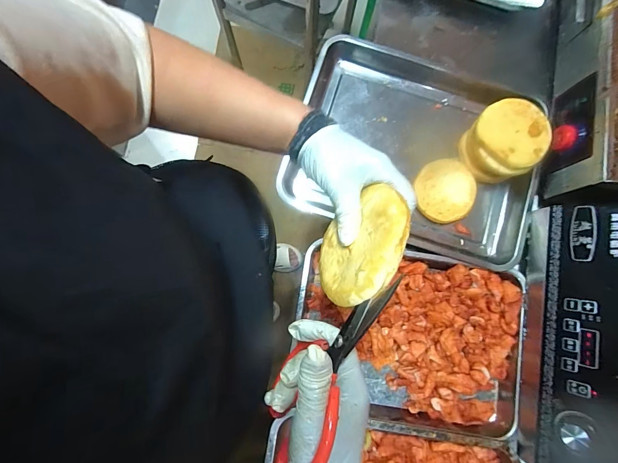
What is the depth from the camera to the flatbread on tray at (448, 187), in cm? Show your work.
Edges: (445, 158), (445, 224)
Real size across the view ≈ 11.9 cm
Apparent size = 224 - 158 = 66 px
Focal length ≈ 320 px
Distance = focal length × real size / apparent size = 320 × 11.9 / 66 = 57.7 cm
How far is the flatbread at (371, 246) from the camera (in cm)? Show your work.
Edges: (365, 186), (365, 300)
Real size across the view ≈ 10.1 cm
Apparent size = 300 - 186 = 114 px
Distance = focal length × real size / apparent size = 320 × 10.1 / 114 = 28.4 cm
